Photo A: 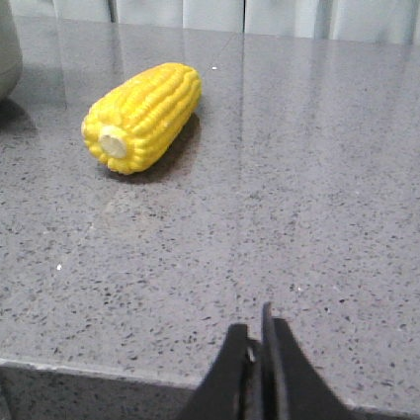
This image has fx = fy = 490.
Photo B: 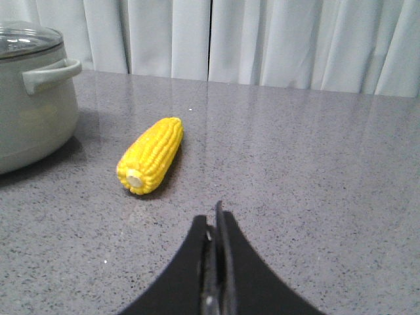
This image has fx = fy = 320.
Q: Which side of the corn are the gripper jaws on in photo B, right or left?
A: right
